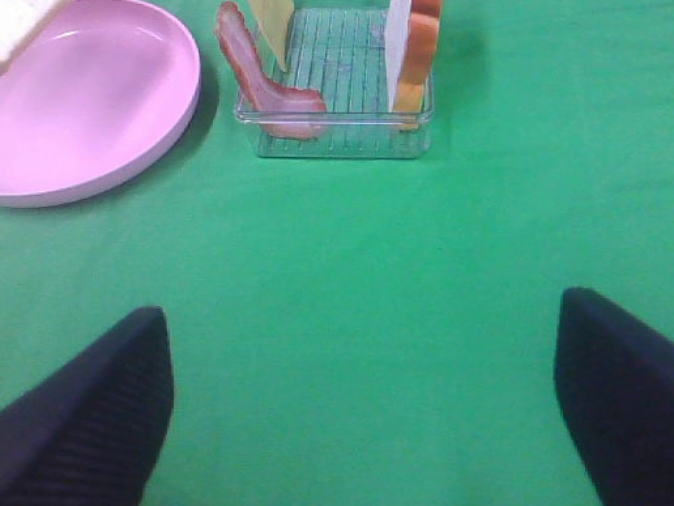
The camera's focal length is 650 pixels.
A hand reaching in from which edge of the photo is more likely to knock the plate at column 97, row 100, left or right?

Left.

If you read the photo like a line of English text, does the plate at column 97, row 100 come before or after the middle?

Before.

